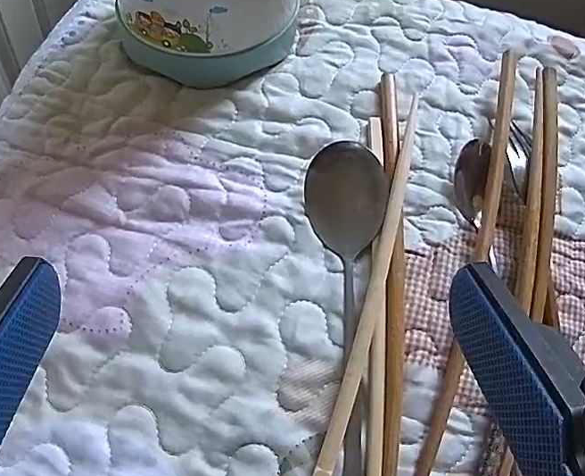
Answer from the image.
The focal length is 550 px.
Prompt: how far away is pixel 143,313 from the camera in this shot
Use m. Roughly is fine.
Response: 0.22

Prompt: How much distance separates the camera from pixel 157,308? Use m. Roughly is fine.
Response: 0.23

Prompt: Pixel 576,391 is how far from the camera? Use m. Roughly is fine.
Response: 0.08

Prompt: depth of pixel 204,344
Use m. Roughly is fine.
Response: 0.22

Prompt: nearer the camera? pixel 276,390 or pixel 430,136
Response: pixel 276,390

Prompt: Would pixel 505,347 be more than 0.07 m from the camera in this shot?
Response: Yes

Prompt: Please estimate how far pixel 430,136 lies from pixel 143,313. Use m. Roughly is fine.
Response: 0.17

